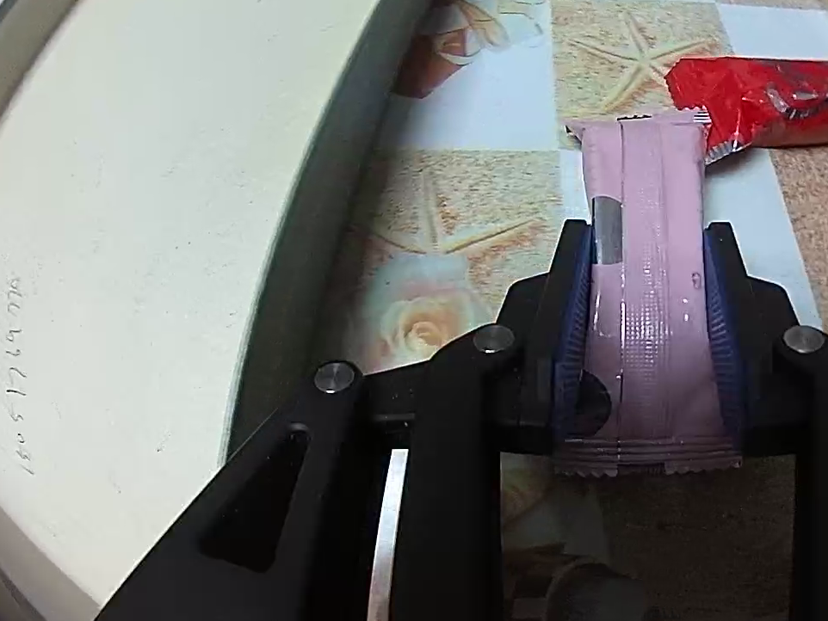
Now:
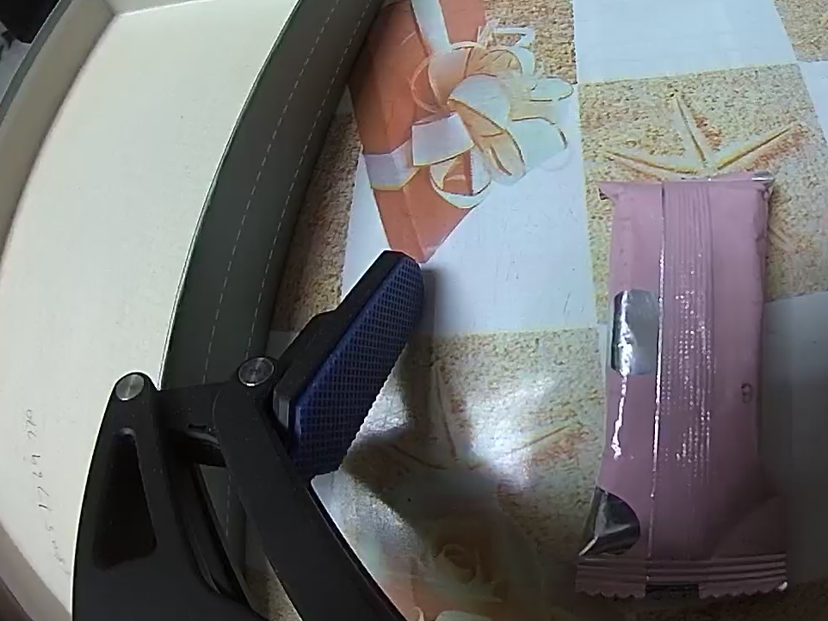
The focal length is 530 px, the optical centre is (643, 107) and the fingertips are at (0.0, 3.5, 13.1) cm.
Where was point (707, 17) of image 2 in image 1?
out of view
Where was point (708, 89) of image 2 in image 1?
[648, 10]
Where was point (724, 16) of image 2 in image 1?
out of view
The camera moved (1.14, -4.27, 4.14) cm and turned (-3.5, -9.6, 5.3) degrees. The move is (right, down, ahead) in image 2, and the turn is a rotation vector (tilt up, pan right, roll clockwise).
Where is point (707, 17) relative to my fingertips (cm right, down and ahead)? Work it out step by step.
Match in image 1: out of view, so can't triangulate
Depth: about 15.7 cm
Right of the camera = (x - centre x) * depth / focal length = (707 - 643) * 15.7 / 530 = 1.9 cm
Down from the camera = (y - centre y) * depth / focal length = (17 - 107) * 15.7 / 530 = -2.7 cm
From the fingertips = (right, down, depth) - fingertips = (1.9, -2.7, 15.7) - (0.0, 3.5, 13.1) = (1.9, -6.2, 2.6) cm
Between the fingers? no
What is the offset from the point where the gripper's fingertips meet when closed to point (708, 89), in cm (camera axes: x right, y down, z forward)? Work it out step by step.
Match in image 1: (648, 10)
Lens distortion: small
Without the rotation = (648, 10) rotated by (3.5, 9.6, -5.3) degrees = (728, -30)
Shift in y = -30 - 89 = -119 px
Pixels from centre = -30 - 107 = -137 px
Depth = (focal length * move down - pixels from centre * move ahead) / shift = (530 * (-4.27) - (-137) * 4.14) / (-119) = (-2263.1 - (-567.18)) / (-119) = -1695.92 / (-119) = 14.3 cm
Right of the camera = (x - centre x) * depth / focal length = (708 - 643) * 14.3 / 530 = 1.8 cm
Down from the camera = (y - centre y) * depth / focal length = (89 - 107) * 14.3 / 530 = -0.5 cm
From the fingertips = (right, down, depth) - fingertips = (1.8, -0.5, 14.3) - (0.0, 3.5, 13.1) = (1.8, -4.0, 1.2) cm
Between the fingers? no
